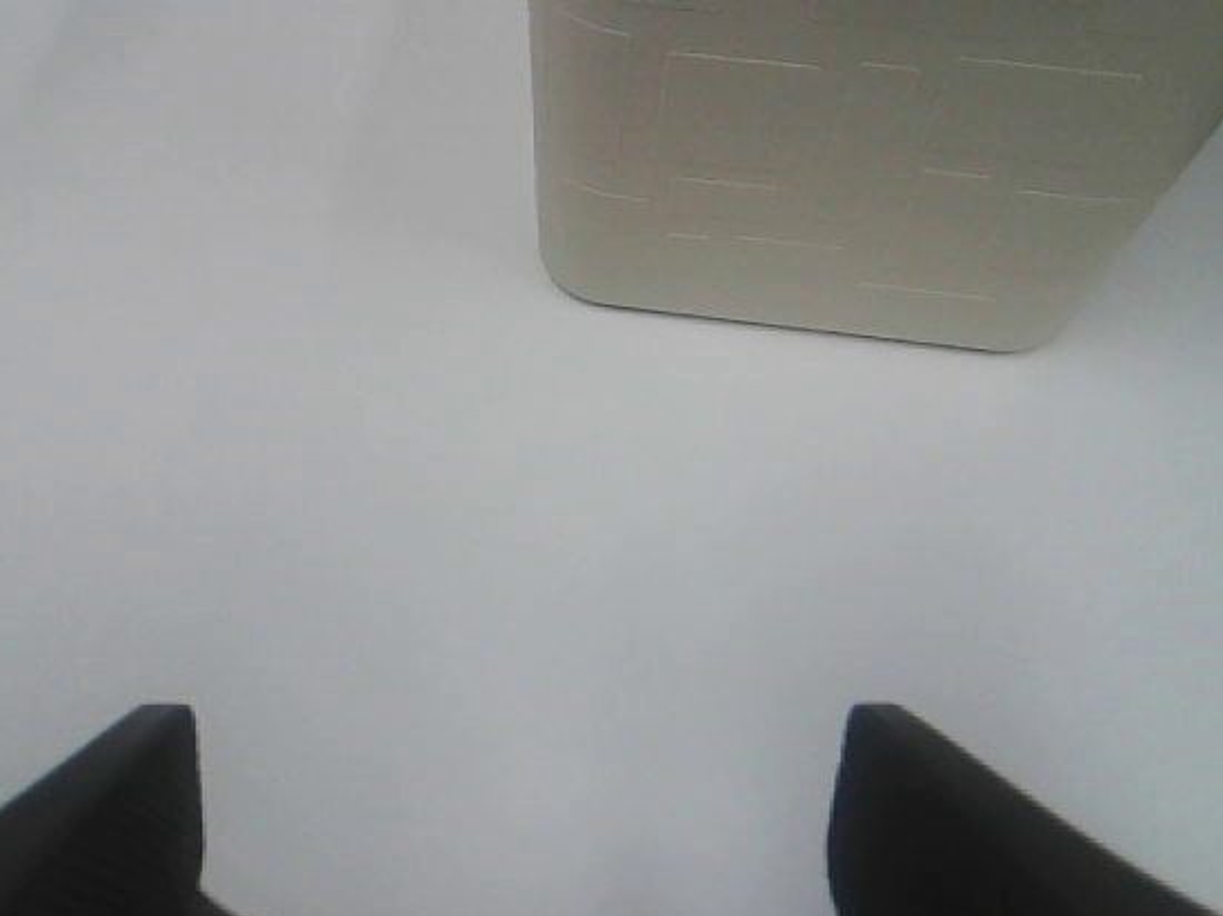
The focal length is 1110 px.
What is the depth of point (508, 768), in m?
0.346
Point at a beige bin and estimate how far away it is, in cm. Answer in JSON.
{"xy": [850, 156], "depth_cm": 36.0}
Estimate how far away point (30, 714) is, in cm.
35.6
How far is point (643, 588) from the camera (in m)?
0.385
